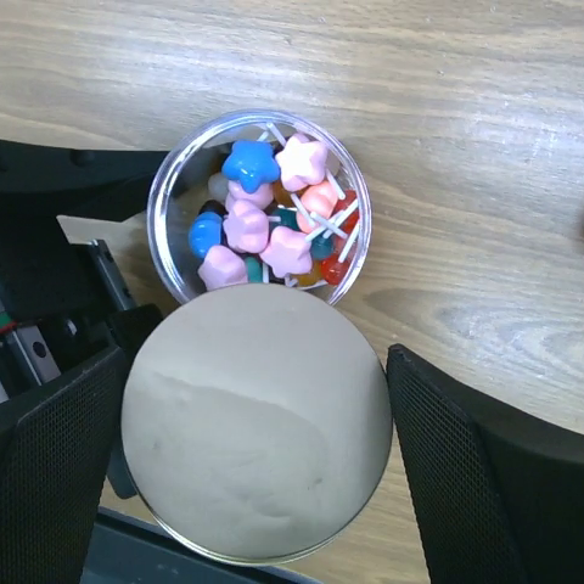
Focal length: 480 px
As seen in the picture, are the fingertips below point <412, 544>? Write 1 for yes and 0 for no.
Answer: 0
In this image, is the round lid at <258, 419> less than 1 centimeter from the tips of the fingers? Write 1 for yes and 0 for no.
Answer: 0
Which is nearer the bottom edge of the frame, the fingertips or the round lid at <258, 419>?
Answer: the round lid at <258, 419>
